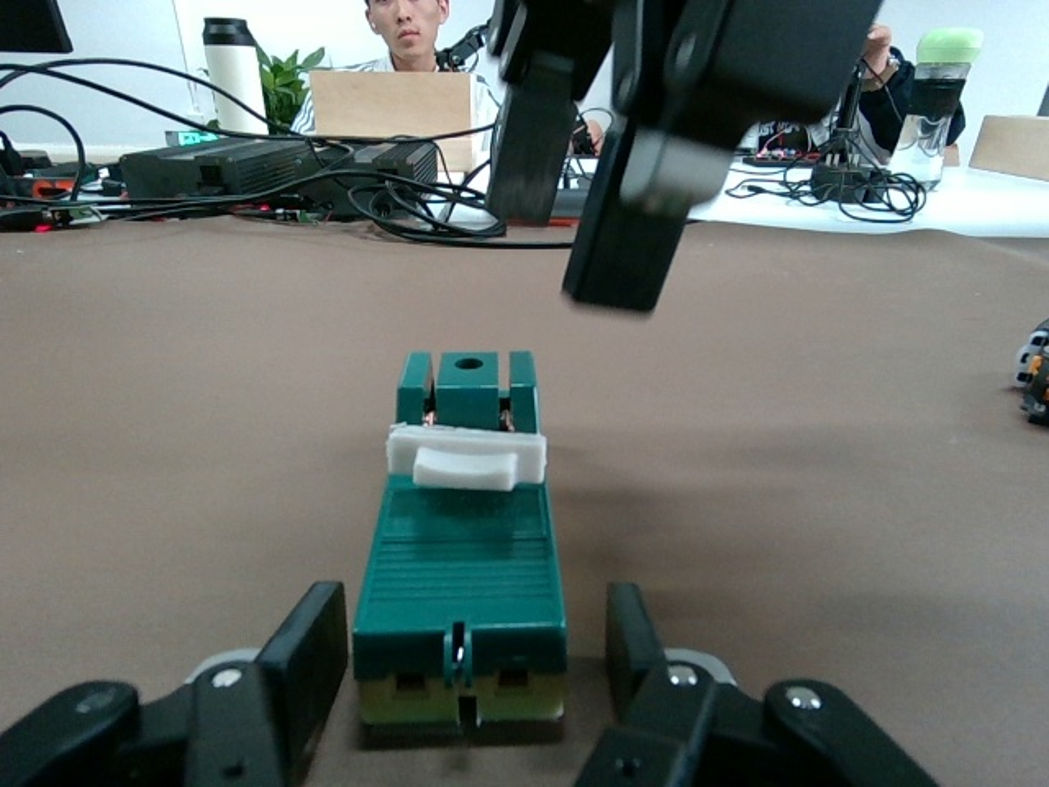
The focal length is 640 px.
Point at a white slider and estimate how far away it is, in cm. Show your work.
Location: (463, 459)
Endpoints: (388, 452), (543, 464)
Size in pixels = sqrt((543 - 388)^2 + (464 - 452)^2) = 155 px
Real size: about 3.8 cm
Depth = focal length * real size / size in pixels = 640 * 3.8 / 155 = 15.7 cm
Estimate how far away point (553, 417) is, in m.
0.27
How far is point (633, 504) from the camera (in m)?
0.21
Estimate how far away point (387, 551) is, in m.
0.15
